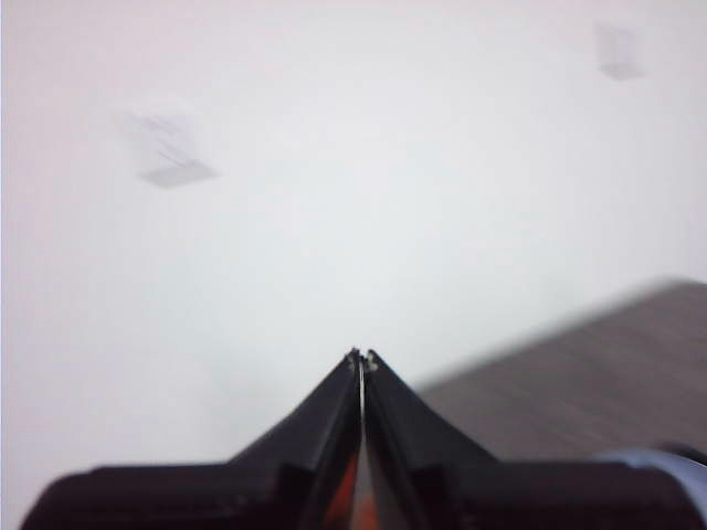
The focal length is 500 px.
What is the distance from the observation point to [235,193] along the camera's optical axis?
2.481 feet

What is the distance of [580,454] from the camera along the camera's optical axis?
0.700m

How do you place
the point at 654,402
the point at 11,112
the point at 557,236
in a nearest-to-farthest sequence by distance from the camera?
the point at 11,112 < the point at 654,402 < the point at 557,236

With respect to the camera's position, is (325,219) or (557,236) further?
(557,236)

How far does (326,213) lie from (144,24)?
1.192 feet

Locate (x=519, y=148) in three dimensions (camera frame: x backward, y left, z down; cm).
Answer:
(-93.3, -29.3, -21.8)

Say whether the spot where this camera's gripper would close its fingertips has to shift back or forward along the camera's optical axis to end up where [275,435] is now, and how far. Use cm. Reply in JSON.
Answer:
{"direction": "back", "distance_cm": 4.5}

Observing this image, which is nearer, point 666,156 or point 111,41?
point 111,41

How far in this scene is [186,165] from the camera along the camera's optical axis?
0.724 metres

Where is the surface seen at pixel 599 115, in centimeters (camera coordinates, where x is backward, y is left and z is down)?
(-97.7, -46.0, -29.2)

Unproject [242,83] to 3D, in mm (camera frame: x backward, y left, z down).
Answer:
(-734, 174, -266)

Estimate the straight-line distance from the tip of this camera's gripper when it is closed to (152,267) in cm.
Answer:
67.1

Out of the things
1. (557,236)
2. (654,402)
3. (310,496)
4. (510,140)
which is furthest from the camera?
(557,236)

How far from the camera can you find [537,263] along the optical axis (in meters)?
1.020

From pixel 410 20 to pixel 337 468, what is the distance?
2.767 feet

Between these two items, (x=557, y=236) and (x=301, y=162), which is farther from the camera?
(x=557, y=236)

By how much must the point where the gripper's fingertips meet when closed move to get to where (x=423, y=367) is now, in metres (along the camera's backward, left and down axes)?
(-0.838, -0.120, 0.170)

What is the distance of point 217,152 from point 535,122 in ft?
1.889

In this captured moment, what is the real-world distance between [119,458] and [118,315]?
222 mm

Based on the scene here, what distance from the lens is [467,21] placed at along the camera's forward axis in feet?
2.775

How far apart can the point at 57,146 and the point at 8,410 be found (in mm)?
367

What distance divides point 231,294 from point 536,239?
0.602 metres

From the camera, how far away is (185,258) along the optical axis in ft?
2.445

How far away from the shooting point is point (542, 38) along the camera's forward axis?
896 millimetres

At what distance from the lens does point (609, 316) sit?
3.369ft

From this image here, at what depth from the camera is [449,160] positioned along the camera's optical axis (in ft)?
2.901

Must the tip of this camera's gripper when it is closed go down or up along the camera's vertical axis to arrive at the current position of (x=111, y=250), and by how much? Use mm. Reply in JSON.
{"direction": "up", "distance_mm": 49}
